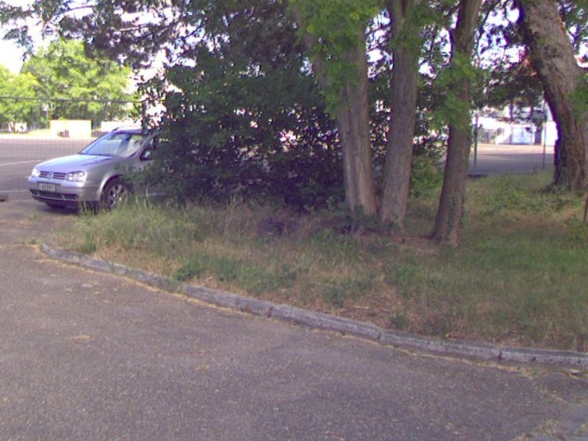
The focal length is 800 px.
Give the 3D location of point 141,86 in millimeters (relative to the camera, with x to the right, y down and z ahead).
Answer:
(-1895, -1630, 9924)

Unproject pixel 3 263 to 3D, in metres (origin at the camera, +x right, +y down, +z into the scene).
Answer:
(-3.11, 0.49, 8.30)

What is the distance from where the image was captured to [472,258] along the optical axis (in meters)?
8.52

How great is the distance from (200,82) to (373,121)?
7.82ft

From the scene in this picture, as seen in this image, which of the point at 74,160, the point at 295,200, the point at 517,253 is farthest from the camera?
the point at 74,160

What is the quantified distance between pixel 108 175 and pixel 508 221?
5.99 m

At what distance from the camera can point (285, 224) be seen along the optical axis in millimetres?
9832

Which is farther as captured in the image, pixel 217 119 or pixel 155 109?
pixel 155 109

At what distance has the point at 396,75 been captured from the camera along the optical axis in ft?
74.9

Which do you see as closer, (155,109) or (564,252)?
(564,252)

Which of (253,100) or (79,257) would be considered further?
(253,100)

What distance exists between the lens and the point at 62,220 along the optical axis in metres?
11.9

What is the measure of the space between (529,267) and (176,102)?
420cm

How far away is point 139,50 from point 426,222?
8387 millimetres

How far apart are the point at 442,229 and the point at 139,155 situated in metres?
5.43

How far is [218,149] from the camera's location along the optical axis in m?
11.5

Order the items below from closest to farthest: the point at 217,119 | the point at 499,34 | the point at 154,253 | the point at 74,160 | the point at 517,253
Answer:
the point at 154,253 → the point at 517,253 → the point at 217,119 → the point at 74,160 → the point at 499,34

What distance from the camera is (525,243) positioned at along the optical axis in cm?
966

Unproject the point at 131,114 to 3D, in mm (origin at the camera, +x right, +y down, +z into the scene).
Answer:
(-2208, -1397, 10819)

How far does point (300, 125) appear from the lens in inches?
425

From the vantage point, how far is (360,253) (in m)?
8.28

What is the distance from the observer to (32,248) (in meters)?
9.60

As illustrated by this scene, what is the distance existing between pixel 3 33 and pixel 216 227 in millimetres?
4107
